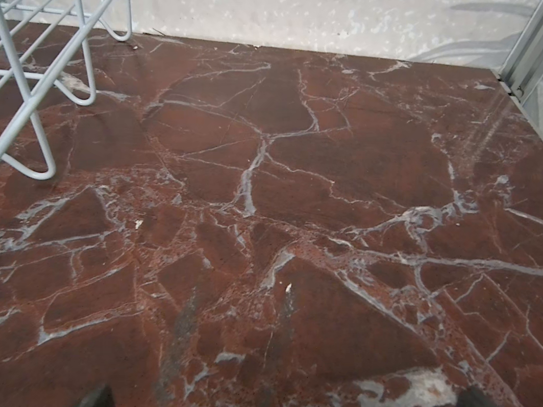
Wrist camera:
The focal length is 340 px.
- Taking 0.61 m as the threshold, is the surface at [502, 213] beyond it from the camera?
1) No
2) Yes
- 1
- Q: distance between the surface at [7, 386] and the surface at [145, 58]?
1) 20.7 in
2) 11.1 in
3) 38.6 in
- 2
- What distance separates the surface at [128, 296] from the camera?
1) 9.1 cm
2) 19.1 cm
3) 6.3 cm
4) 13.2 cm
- 2
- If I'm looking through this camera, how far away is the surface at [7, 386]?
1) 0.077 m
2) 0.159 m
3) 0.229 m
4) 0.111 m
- 2
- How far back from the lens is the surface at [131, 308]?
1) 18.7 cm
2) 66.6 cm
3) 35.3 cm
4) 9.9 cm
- 1
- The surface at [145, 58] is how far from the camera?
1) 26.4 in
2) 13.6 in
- 2
